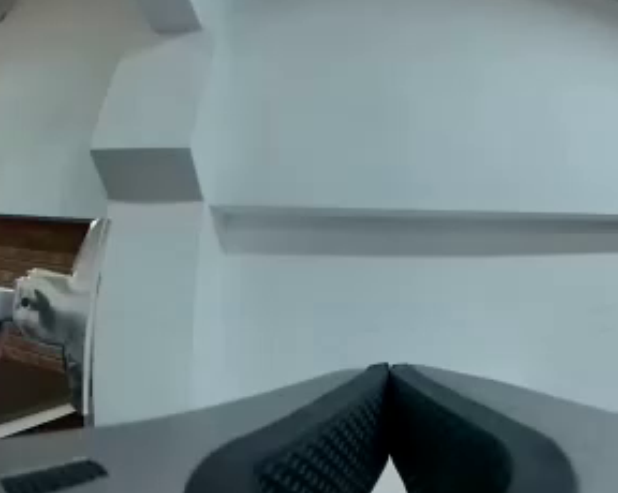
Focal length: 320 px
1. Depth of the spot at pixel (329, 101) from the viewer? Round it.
The spot at pixel (329, 101) sits about 123 cm away.
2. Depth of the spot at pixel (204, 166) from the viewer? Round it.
The spot at pixel (204, 166) sits about 118 cm away.
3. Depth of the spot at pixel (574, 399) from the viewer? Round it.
The spot at pixel (574, 399) sits about 111 cm away.
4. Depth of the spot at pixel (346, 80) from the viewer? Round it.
The spot at pixel (346, 80) sits about 124 cm away.
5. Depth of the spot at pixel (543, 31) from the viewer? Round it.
The spot at pixel (543, 31) sits about 119 cm away.
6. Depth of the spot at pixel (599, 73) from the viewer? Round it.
The spot at pixel (599, 73) sits about 112 cm away.
